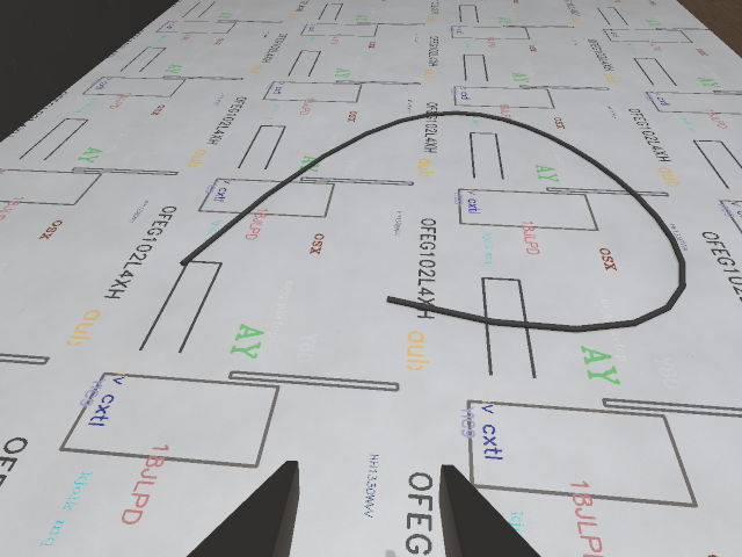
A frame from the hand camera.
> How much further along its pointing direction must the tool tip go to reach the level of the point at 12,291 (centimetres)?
The point at 12,291 is 20.0cm ahead.
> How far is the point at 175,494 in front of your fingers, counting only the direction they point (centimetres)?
About 7.5cm along the axis.
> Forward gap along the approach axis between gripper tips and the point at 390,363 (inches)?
5.7in ahead.
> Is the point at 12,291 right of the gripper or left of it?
Left, no doubt.
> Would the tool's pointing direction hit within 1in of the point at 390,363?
nope
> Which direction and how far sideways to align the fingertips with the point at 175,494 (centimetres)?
9.2cm left, more or less.
